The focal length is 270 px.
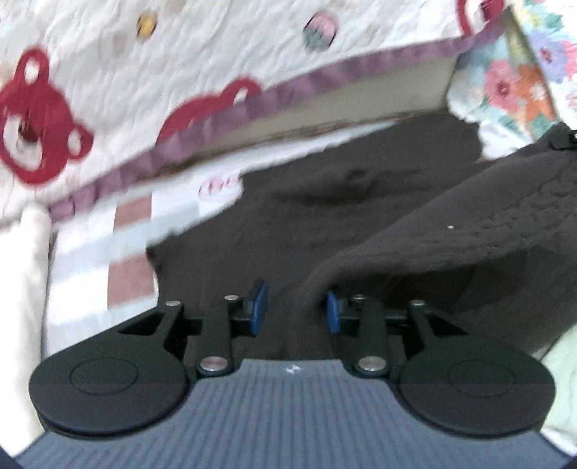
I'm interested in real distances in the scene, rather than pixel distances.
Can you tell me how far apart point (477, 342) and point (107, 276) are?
1.152ft

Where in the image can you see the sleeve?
[487,224]

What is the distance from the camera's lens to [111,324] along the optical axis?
22.8cm

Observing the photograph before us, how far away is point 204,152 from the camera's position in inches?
17.79

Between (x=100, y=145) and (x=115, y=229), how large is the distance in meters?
0.162

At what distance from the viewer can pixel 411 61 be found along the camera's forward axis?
433 millimetres

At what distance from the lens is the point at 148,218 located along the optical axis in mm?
346

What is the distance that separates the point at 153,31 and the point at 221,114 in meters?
0.187

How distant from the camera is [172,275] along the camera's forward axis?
26.0cm

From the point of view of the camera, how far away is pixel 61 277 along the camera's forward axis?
10.67 inches

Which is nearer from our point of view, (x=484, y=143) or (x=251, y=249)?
(x=251, y=249)

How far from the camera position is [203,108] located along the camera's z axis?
40.1 centimetres

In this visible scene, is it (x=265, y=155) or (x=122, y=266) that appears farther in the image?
(x=265, y=155)

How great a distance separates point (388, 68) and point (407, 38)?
0.083 meters

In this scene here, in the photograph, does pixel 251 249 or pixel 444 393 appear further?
pixel 251 249

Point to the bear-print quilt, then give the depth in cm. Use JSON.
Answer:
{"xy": [180, 72], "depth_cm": 35.4}

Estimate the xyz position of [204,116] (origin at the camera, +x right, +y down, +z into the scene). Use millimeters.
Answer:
(-141, -176, 408)

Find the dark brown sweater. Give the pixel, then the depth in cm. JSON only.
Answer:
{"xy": [325, 231], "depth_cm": 28.4}

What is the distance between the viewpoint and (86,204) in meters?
0.387

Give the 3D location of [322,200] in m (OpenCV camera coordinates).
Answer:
(0.037, -0.027, 0.309)
